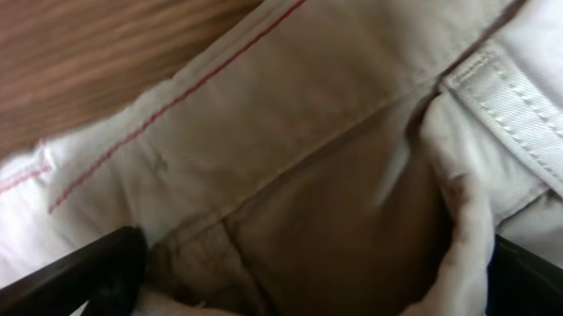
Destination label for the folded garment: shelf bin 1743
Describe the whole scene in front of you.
A crumpled piece of pale, off-white fabric fills most of the view, with red stitching along one edge and light stitching on the right. A brown, wood-like surface shows at the upper left. Dark gripper tips are visible near the bottom corners.
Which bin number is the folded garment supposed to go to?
The folded garment should go to shelf bin 1743.
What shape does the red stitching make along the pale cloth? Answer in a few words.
A long, thin line
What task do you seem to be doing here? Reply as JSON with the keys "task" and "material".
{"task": "handling or folding a piece of fabric", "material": "cloth"}
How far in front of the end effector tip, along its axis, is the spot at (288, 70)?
About 0.019 m, forward only.
